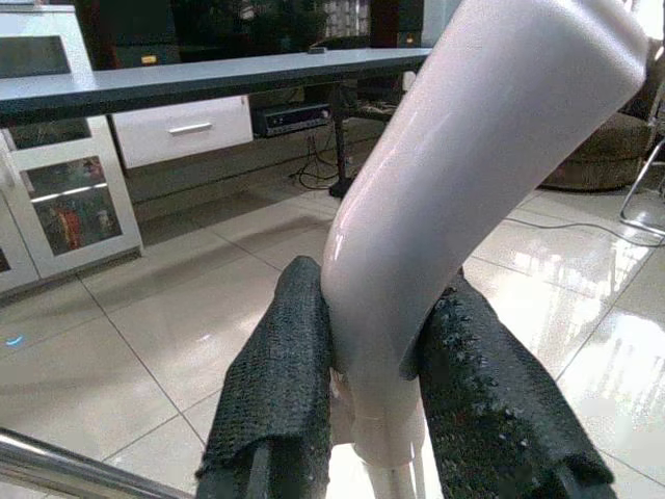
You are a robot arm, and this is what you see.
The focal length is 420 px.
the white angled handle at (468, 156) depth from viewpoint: 6.2 centimeters
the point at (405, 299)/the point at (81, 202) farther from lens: the point at (81, 202)
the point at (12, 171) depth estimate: 118.9 centimeters
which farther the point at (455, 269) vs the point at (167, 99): the point at (167, 99)
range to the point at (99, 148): 131.8 centimeters
